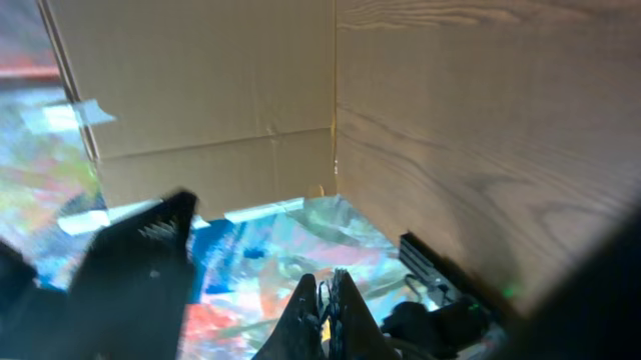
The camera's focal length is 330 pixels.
The photo places the spot at pixel x=529, y=201 at a depth of 40.0 cm.
The z-distance from the camera to the spot at pixel x=445, y=66 is 48.9 cm.
The camera sees the spot at pixel x=414, y=117 at a depth of 57.9 cm.
Checking the spot at pixel x=584, y=201 against the spot at pixel x=377, y=135, the farther from the camera turns out to be the spot at pixel x=377, y=135.
